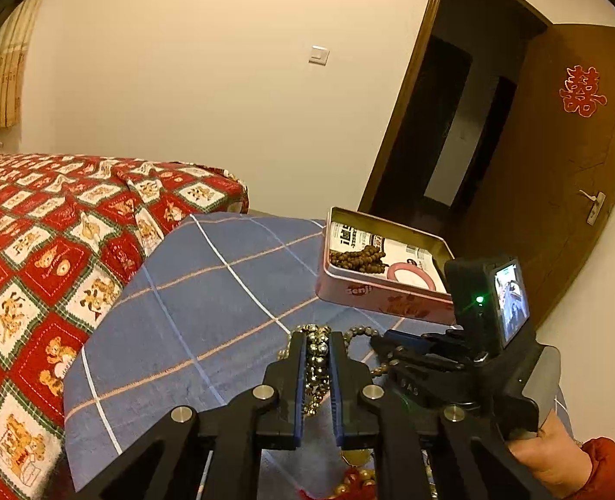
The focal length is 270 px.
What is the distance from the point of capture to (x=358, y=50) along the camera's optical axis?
1.029 meters

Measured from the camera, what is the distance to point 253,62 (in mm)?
1090

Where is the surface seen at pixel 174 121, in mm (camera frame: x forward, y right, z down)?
(1250, -751, -738)

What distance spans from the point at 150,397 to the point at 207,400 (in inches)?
1.74

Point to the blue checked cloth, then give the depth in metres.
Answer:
[208, 302], 0.241 metres

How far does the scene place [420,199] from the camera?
3.038 metres

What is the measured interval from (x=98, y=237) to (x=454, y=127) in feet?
10.831

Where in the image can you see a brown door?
(571, 180)

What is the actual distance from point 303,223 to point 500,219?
140.8 centimetres

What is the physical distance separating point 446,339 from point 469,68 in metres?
3.354

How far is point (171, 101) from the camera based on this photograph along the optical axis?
1181mm

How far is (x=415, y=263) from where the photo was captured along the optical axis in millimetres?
401

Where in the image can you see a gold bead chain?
(318, 354)

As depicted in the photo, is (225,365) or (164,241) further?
(164,241)

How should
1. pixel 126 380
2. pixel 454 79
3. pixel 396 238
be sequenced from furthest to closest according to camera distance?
1. pixel 454 79
2. pixel 396 238
3. pixel 126 380

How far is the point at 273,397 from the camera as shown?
0.069 m

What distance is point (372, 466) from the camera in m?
0.144

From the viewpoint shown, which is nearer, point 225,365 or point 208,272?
point 225,365

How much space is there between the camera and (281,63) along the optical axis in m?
1.092

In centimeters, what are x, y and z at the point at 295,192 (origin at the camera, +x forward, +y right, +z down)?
(146.1, -6.7, -32.2)

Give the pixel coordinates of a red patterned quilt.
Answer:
(30, 241)
